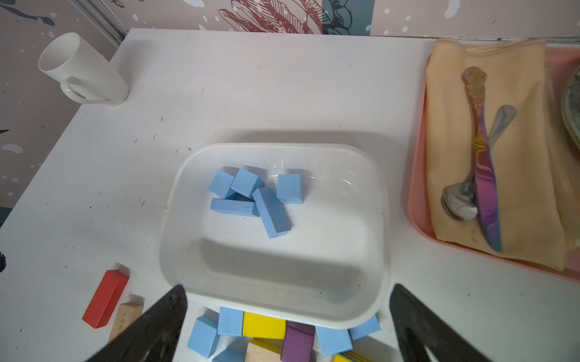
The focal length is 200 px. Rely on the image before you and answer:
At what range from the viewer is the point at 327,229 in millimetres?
258

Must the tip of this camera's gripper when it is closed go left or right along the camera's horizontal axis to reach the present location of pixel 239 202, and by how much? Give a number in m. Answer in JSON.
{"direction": "left", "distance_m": 0.064}

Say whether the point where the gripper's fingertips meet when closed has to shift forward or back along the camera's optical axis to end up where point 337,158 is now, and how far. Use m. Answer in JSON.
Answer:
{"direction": "forward", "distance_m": 0.140}

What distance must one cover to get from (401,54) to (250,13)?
296 millimetres

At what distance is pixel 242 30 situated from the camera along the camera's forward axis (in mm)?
444

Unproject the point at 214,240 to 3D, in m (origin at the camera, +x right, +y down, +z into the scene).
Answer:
(-0.103, 0.080, 0.285)

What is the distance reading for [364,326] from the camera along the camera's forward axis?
208 millimetres

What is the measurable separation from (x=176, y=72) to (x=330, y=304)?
1.561ft

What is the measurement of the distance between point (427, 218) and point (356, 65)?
244 millimetres

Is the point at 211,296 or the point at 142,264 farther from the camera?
the point at 142,264

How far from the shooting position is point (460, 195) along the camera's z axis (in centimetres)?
23.1

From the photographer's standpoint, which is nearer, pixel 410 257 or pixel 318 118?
pixel 410 257

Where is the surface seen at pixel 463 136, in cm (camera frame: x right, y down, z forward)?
(21.9, -5.1, 25.4)

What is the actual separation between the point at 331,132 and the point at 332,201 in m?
0.10

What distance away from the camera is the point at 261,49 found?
1.284ft

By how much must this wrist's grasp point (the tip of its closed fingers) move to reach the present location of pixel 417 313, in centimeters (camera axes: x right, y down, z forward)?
(4.8, -0.4, -1.9)

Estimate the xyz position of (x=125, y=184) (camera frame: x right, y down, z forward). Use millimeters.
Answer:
(-282, 9, 352)

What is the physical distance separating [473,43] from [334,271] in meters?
0.38

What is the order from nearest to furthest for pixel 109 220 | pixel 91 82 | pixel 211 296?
1. pixel 211 296
2. pixel 109 220
3. pixel 91 82

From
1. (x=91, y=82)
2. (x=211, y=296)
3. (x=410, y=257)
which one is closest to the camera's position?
(x=211, y=296)

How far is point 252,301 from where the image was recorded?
0.20 m

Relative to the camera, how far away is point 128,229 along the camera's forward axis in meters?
0.32

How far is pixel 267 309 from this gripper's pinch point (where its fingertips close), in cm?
11.1

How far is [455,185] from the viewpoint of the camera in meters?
0.24

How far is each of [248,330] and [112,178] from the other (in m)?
0.34

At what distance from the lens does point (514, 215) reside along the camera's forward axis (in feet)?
0.69
